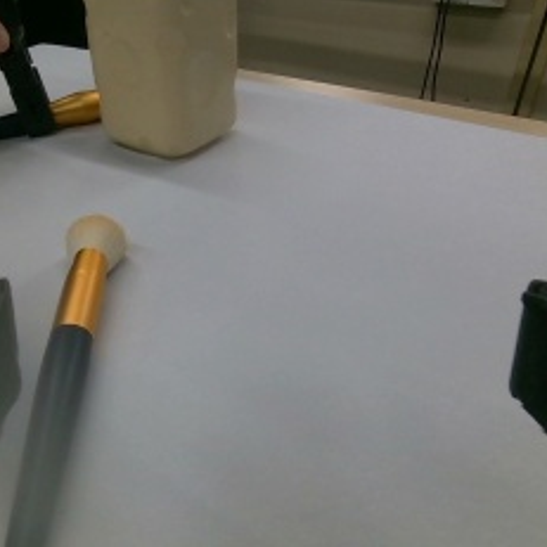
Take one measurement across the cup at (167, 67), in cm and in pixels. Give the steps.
Actual span ≈ 9.6 cm
Endpoints: (93, 67), (235, 67)
Span in pixels = 235 − 93 = 142 px
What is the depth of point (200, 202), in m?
0.308
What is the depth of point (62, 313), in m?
0.205
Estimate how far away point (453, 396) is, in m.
0.187
